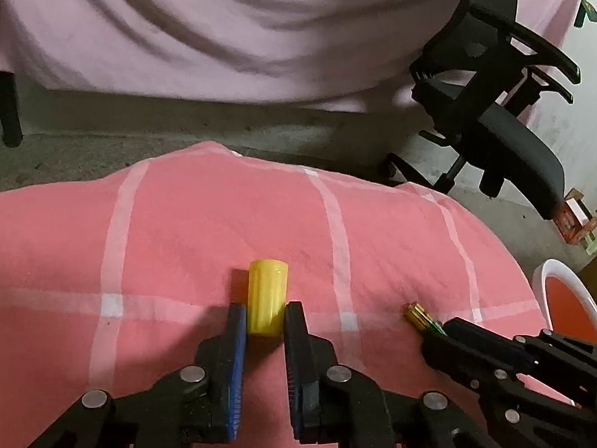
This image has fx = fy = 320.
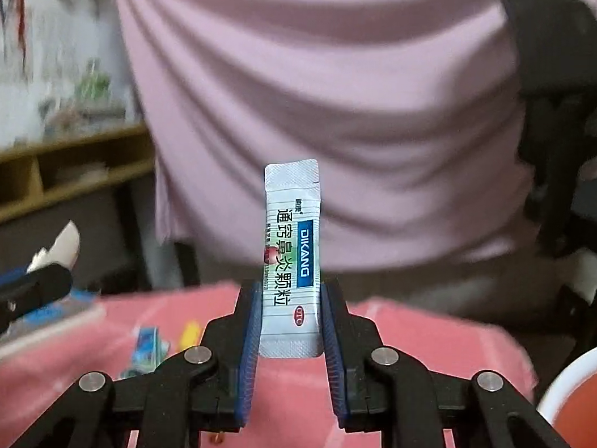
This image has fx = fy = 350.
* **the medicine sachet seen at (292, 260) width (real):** 2.1 cm
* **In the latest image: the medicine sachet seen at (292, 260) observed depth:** 12.8 cm
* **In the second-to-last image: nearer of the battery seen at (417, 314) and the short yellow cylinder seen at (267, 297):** the short yellow cylinder
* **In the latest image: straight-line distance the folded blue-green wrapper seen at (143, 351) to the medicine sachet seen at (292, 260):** 19.1 cm
